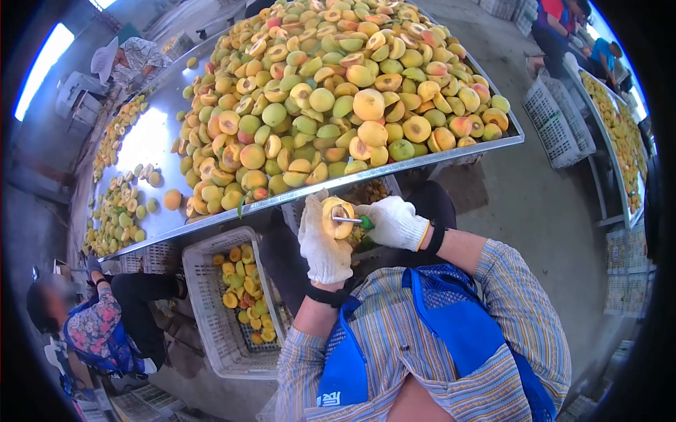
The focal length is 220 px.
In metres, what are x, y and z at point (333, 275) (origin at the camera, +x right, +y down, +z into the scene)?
(0.003, 0.098, 0.311)

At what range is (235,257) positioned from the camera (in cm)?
79.7

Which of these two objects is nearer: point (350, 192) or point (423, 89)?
point (423, 89)

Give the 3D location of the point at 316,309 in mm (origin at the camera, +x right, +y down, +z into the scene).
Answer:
(-23, 156, 312)

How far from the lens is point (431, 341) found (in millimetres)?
213

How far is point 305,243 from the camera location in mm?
322

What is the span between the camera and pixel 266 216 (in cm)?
88.6

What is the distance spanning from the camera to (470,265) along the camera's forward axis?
312 millimetres

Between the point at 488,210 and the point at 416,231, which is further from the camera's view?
the point at 488,210

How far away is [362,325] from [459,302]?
5.98 inches

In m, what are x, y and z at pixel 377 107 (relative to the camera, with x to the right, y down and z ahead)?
(0.100, -0.221, 0.426)

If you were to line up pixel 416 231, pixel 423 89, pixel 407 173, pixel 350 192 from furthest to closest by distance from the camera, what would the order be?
pixel 407 173 → pixel 350 192 → pixel 423 89 → pixel 416 231

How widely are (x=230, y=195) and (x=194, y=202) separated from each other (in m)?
0.132

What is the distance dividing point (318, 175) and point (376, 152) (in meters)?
0.138

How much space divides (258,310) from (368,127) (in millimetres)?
819

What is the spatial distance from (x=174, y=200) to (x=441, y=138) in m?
0.776

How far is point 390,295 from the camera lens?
354mm

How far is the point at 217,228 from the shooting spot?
1.008 m

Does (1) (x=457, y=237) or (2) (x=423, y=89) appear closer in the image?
(1) (x=457, y=237)

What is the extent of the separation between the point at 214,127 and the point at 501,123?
0.827m

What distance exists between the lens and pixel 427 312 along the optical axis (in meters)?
0.248

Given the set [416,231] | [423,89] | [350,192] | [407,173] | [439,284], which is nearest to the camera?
[439,284]

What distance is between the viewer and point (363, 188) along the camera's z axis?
2.567ft
